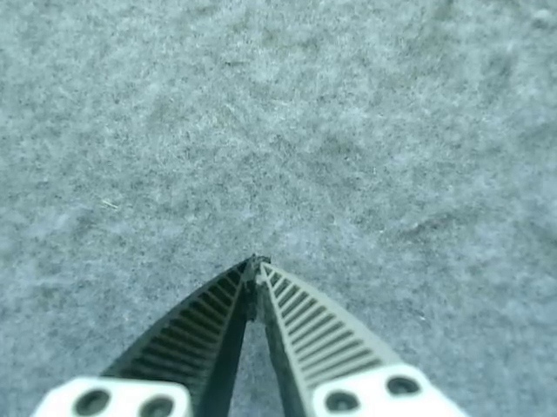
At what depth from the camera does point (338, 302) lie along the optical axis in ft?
0.45

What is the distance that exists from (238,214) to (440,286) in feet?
0.25

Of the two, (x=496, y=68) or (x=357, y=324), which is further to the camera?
(x=496, y=68)

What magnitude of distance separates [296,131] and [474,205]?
0.07 meters

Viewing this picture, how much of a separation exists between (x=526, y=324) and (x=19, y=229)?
184mm

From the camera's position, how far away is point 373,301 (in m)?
0.14

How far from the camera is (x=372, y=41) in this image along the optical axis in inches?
5.77

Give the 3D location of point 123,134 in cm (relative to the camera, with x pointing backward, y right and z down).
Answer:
(-14.9, -5.9, -2.8)

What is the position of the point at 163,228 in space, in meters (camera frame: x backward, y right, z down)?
(-0.144, -0.042, 0.008)

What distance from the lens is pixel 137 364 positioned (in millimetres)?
82

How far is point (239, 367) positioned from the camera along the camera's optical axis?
13.7cm

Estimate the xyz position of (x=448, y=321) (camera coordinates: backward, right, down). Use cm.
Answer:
(-13.4, 5.8, 3.9)

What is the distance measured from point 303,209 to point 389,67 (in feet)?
0.20

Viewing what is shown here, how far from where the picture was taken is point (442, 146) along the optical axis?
5.54 inches

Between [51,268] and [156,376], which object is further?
[51,268]

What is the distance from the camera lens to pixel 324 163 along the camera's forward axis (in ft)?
0.47

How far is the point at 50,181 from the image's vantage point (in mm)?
149

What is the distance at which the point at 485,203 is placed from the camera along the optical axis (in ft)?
0.45

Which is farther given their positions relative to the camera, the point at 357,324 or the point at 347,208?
the point at 347,208

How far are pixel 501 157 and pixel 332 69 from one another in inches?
2.68

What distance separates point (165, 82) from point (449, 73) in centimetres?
10.5
